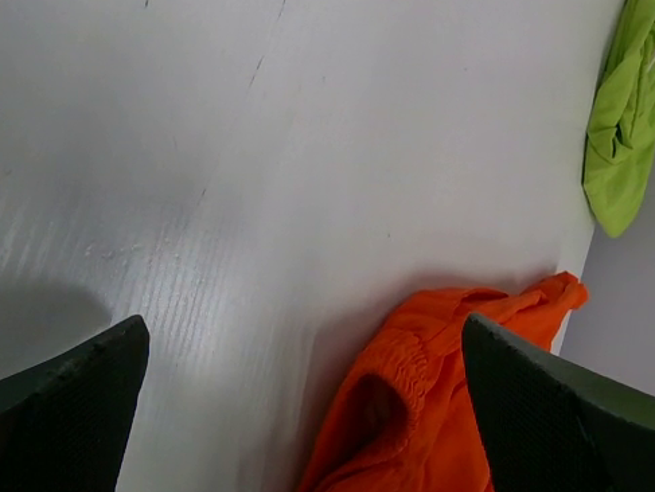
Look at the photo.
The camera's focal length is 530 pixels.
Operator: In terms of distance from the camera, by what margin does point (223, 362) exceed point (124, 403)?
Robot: 2.6 in
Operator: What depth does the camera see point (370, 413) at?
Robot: 10.4 in
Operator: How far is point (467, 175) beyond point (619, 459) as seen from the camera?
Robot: 10.8 in
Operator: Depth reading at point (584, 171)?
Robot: 25.5 in
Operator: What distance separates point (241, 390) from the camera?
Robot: 8.1 in
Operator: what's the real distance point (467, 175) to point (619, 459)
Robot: 11.4 in
